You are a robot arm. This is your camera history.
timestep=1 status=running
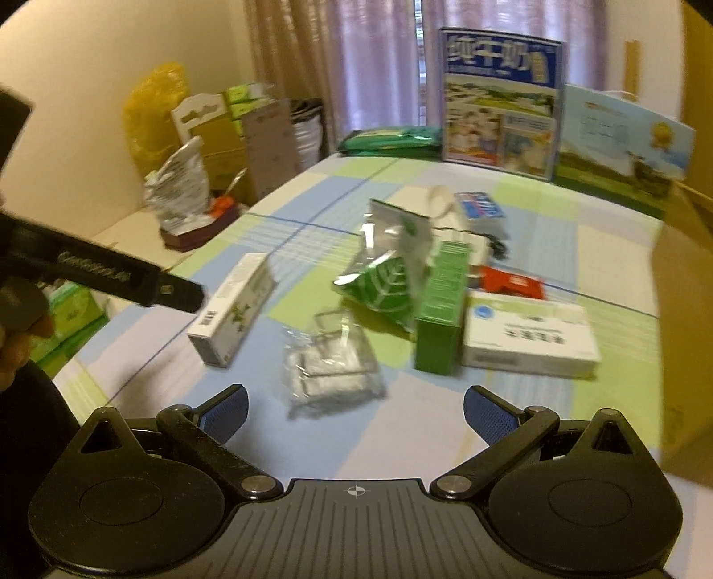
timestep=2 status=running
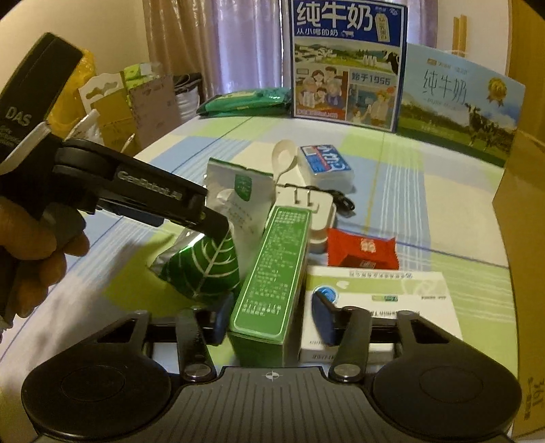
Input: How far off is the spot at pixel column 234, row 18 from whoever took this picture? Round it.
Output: 42 inches
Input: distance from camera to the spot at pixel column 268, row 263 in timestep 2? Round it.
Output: 6 inches
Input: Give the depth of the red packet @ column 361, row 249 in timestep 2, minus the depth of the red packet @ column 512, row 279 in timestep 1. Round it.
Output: -4 inches
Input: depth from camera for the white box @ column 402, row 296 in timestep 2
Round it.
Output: 7 inches
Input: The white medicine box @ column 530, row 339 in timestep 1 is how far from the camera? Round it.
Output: 10 inches
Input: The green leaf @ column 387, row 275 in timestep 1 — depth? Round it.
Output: 12 inches
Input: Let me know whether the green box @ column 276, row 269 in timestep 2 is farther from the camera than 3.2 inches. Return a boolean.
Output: true
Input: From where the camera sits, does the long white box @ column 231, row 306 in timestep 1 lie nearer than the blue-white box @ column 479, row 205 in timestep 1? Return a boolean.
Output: true
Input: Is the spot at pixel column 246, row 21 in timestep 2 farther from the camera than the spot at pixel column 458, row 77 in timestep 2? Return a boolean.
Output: true
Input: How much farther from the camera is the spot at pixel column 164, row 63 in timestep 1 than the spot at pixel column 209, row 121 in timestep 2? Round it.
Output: 23 inches
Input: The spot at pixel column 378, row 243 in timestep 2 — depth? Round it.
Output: 9 inches
